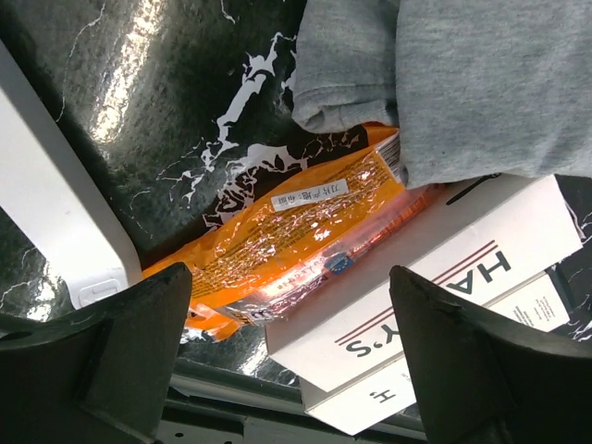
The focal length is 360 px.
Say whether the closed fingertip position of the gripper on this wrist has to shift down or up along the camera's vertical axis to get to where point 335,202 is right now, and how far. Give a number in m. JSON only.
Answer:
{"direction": "up", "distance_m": 0.029}

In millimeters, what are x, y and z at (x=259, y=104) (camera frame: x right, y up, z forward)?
(-16, 52, 155)

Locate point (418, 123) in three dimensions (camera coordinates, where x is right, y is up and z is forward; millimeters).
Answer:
(45, 38, 134)

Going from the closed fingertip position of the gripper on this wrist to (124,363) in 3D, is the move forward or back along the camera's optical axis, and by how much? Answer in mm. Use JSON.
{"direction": "back", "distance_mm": 61}

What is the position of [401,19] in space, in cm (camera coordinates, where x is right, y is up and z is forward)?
(3.7, 7.2, 12.5)

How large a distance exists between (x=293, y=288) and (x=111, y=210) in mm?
95

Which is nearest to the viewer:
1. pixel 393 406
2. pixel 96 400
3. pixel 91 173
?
pixel 96 400

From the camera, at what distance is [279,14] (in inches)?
5.40

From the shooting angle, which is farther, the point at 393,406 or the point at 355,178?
the point at 393,406

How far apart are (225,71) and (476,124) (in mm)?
102

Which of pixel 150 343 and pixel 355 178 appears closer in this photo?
pixel 150 343

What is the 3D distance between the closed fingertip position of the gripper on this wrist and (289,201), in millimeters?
30

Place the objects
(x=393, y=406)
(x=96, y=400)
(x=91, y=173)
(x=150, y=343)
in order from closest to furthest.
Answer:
(x=96, y=400) < (x=150, y=343) < (x=91, y=173) < (x=393, y=406)

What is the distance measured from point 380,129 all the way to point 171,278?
96 mm

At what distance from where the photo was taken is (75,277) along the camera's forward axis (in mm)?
163

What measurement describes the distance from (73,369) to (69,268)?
111mm

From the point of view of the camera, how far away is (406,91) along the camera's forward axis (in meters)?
0.132

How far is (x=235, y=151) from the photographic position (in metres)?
0.165

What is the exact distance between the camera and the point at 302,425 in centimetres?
30.3

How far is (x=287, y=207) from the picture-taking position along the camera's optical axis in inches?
6.14

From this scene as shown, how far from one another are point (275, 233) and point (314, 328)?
59mm

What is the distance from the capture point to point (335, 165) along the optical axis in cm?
14.9

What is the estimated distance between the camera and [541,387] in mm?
59

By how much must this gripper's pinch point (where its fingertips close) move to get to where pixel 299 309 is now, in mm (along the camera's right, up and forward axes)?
(3, -26, 45)

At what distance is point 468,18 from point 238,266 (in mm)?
134

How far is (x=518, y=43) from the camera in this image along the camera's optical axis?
0.431 feet

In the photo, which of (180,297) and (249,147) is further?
(249,147)
